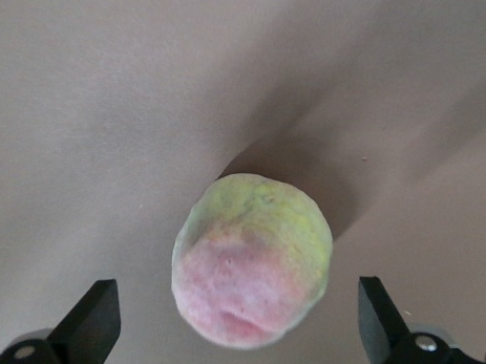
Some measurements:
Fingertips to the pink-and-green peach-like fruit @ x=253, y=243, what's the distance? The gap is 20 millimeters.
